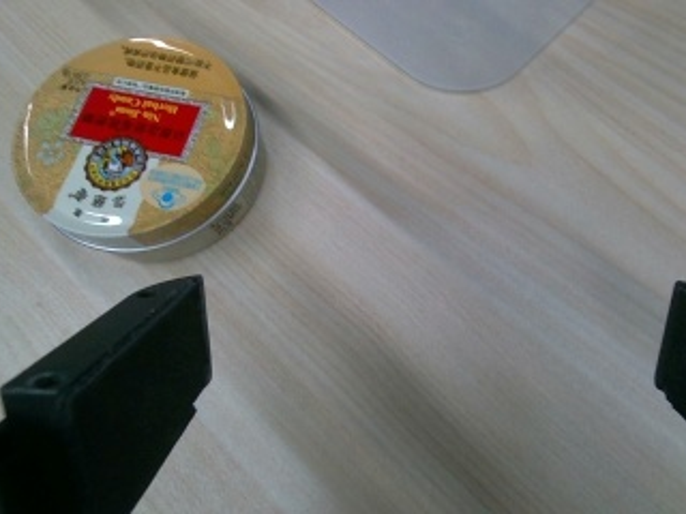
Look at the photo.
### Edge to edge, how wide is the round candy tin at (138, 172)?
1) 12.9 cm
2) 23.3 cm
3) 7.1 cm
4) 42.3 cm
3)

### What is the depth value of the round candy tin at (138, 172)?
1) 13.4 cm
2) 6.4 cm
1)

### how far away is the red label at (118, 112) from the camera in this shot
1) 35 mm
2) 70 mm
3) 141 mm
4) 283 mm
3)

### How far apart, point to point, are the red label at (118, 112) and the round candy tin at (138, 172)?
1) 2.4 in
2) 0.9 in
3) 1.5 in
2)

